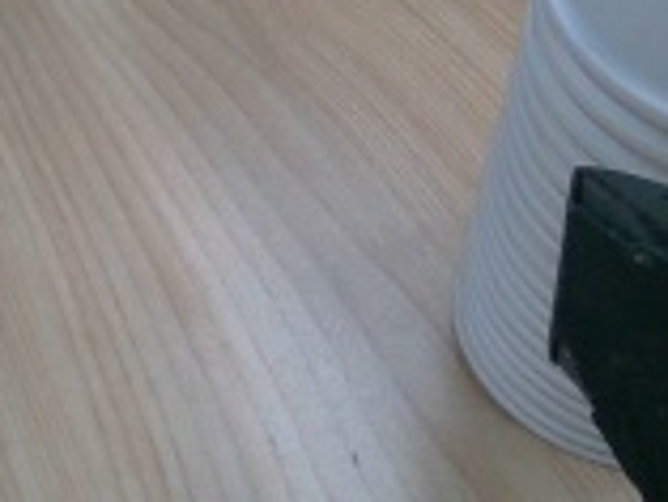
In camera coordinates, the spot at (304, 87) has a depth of 263 millimeters.
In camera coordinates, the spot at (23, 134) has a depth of 248 millimeters.
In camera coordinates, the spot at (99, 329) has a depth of 215 millimeters.
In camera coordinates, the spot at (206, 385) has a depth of 208 millimeters.
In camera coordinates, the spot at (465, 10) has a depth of 283 millimeters.
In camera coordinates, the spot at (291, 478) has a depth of 197 millimeters.
